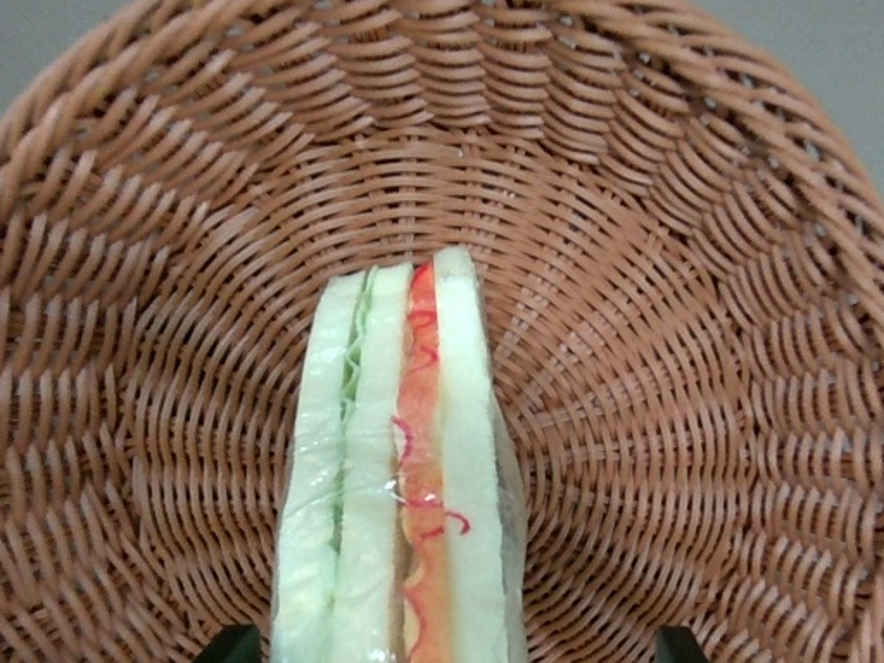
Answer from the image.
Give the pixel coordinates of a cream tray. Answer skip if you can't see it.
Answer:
skip
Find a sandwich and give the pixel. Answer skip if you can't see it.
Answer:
x=396, y=520
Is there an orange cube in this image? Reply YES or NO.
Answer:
NO
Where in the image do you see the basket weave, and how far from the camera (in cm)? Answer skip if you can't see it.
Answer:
x=734, y=344, 22.5 cm
